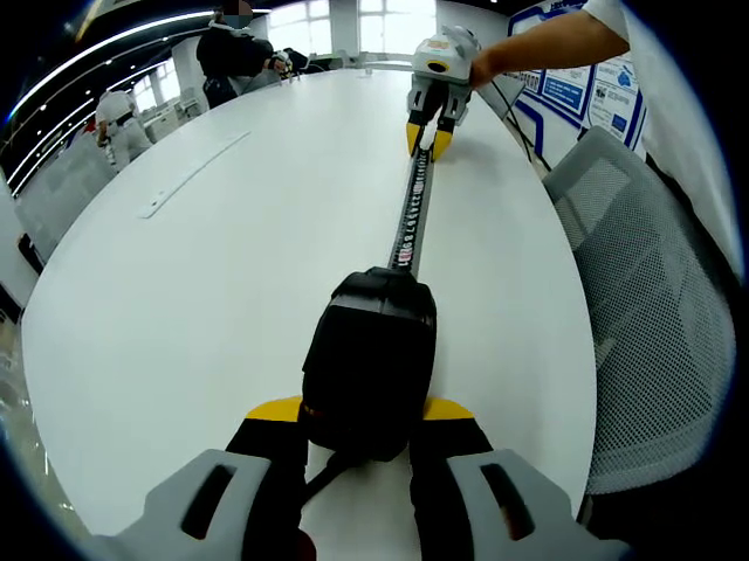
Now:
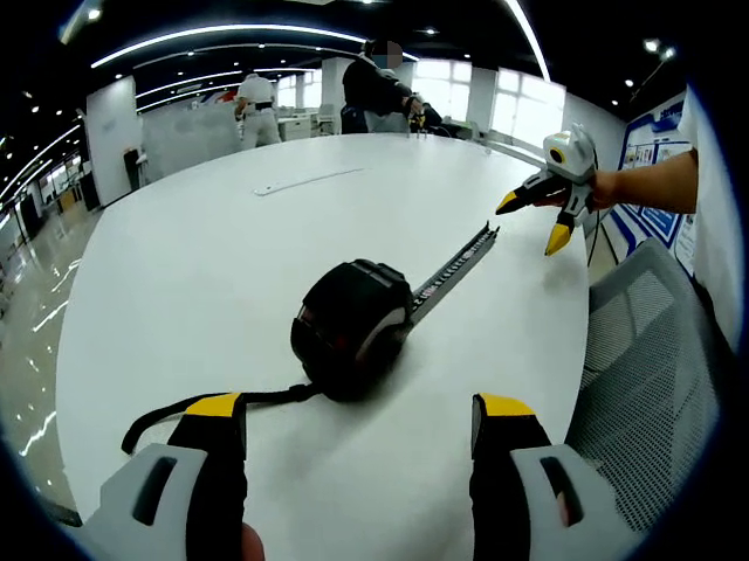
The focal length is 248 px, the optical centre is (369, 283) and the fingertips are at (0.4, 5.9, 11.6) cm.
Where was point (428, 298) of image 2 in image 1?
[411, 263]
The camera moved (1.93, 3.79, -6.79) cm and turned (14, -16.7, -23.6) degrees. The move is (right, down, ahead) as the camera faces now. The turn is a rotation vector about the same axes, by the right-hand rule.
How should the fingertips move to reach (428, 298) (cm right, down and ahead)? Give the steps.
In image 1: (411, 263)
Lens distortion: small
Without the rotation = (411, 263) rotated by (-14, 16.7, 23.6) degrees = (483, 361)
Parallax in y = 361 - 298 = 63 px
Pixels from centre = 361 - 283 = 78 px
Depth = (focal length · move down - pixels from centre · move ahead) / parallax = (248 · 3.79 - 78 · (-6.79)) / 63 = (939.92 - (-529.62)) / 63 = 1469.54 / 63 = 23.3 cm
Right of the camera ≈ 5.7 cm
Down from the camera ≈ 1.4 cm
Offset = (right, down, depth) - fingertips = (5.7, 1.4, 23.3) - (0.4, 5.9, 11.6) = (5.3, -4.5, 11.7) cm
Would closing now pinch that exact spot? no
